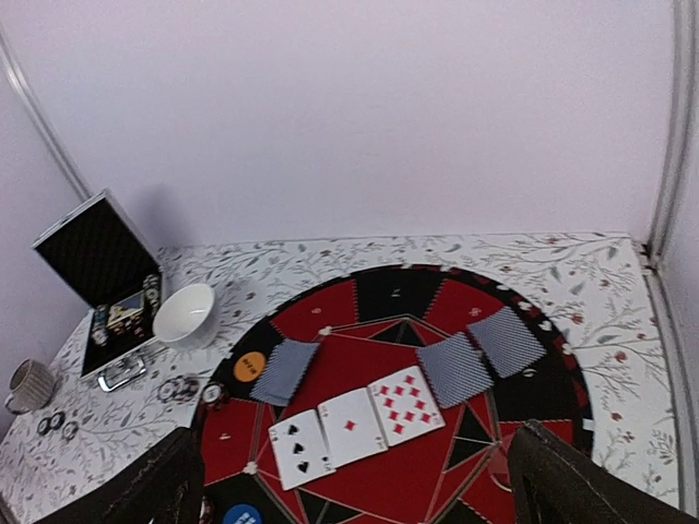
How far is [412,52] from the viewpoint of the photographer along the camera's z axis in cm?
39.8

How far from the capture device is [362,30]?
1.293ft

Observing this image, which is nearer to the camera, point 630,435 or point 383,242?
point 630,435

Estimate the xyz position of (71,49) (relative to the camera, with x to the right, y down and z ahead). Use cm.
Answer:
(-54.8, -41.2, 50.4)

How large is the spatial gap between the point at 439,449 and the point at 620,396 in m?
0.201

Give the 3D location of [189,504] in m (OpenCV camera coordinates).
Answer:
(-0.046, 0.069, 0.082)

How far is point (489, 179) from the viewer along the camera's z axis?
19.15 inches

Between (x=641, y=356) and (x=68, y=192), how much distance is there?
117.4 cm

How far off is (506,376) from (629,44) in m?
0.408

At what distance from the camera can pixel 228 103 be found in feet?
1.709

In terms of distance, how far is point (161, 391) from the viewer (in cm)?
49.4

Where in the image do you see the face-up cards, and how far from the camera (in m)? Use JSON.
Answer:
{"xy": [350, 427], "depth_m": 0.379}

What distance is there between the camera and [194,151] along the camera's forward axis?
1.998 ft

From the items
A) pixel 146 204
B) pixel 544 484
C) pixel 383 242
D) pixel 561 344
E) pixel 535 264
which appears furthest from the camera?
pixel 146 204

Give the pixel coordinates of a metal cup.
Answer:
(32,384)

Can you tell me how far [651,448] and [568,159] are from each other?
14.23 inches

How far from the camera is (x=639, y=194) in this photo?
41.3 cm

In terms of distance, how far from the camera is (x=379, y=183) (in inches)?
21.73
